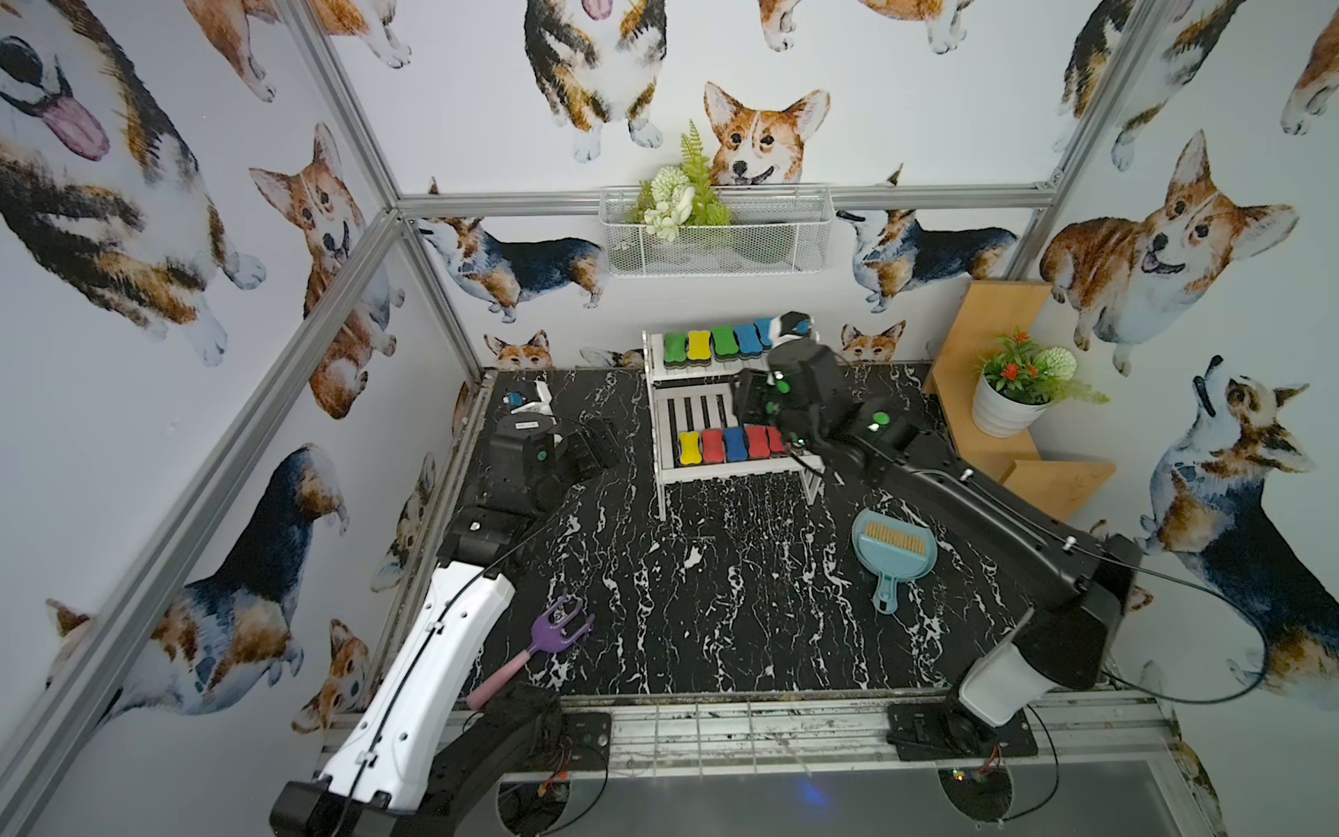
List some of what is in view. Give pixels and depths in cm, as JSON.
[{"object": "artificial fern and flowers", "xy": [674, 199], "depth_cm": 80.5}, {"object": "purple pink garden fork", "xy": [549, 635], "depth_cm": 85.2}]
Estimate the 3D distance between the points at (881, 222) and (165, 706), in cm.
121.3
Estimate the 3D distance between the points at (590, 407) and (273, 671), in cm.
67.9
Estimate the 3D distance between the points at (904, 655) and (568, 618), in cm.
55.0
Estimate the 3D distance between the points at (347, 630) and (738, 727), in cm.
61.8
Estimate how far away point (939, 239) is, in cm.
104.2
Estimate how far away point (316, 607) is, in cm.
70.4
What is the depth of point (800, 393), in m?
0.547
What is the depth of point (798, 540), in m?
0.959
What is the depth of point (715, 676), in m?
0.813
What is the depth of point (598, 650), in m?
0.836
